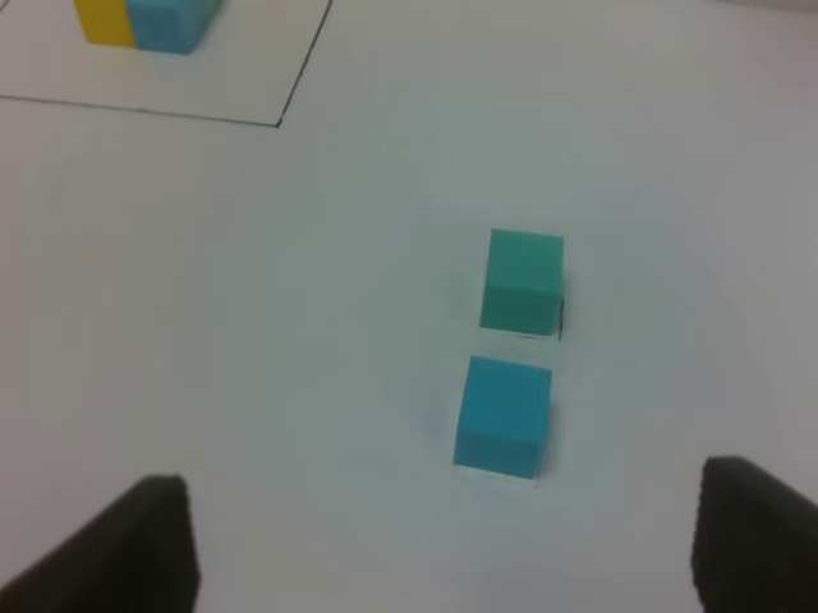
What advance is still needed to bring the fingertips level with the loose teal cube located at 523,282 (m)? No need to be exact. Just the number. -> 0.28
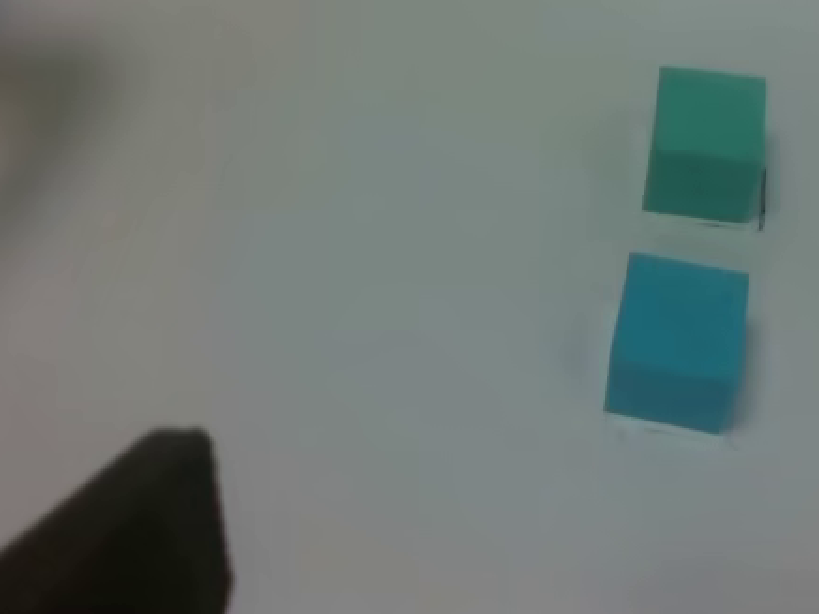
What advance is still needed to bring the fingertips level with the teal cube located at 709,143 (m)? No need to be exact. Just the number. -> 0.28
